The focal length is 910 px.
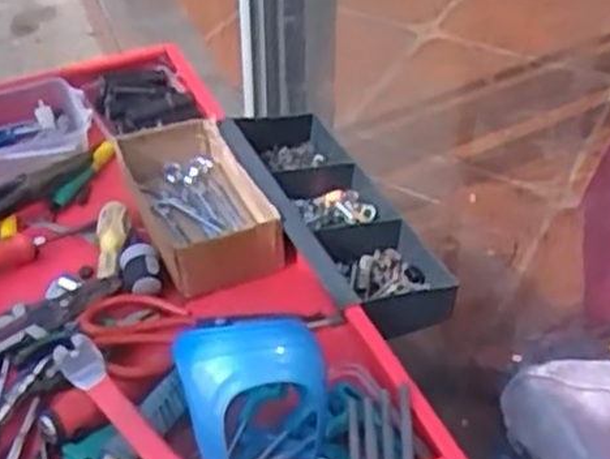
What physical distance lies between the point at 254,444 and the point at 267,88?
80.0 centimetres

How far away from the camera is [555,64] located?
199.6 centimetres

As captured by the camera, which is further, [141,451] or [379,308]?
[379,308]

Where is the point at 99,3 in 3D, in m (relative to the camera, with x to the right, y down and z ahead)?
(-0.547, -0.602, 2.370)

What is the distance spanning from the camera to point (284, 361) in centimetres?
65.0

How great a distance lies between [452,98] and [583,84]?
0.34 metres

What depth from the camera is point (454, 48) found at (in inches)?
83.32

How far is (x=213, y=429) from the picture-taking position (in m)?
0.65

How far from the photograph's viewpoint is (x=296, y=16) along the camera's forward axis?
128.3 centimetres

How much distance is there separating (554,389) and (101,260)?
0.48 metres

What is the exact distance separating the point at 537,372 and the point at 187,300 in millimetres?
388

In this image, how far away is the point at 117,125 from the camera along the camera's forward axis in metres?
1.00

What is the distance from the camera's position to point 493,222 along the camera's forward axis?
5.855 ft

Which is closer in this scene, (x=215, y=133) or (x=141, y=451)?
(x=141, y=451)

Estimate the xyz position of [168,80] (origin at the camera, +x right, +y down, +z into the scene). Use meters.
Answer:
(-0.156, -0.171, 1.026)

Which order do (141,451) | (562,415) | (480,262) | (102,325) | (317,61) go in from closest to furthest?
(141,451)
(102,325)
(562,415)
(317,61)
(480,262)

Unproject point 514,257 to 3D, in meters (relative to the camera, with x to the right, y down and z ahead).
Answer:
(0.364, 0.048, 1.589)

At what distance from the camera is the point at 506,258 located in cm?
158.9

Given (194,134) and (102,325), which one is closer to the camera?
(102,325)

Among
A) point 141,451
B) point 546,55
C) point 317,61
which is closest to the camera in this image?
point 141,451

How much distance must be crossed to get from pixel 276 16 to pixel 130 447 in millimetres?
816

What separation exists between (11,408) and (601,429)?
54.6 cm

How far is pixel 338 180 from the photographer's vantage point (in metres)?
0.92
